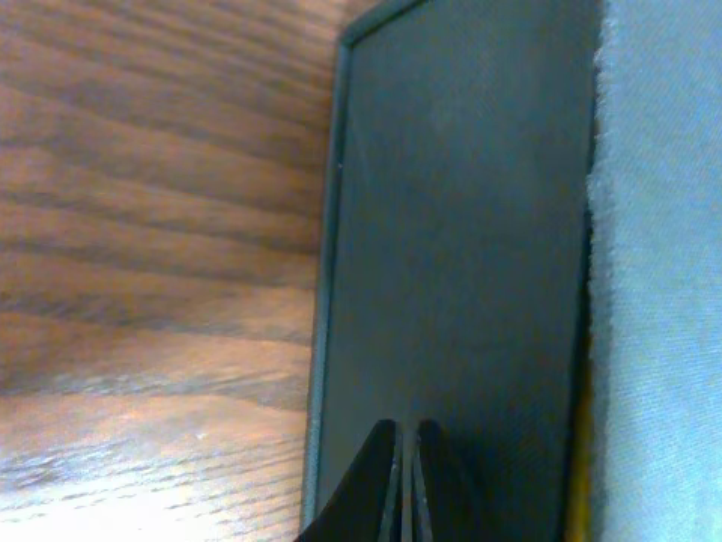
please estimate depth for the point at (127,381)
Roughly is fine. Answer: 12 centimeters.
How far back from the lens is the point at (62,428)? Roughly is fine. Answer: 11 centimeters.
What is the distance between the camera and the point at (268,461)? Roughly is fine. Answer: 13 centimeters.
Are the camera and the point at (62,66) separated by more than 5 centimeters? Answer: Yes.
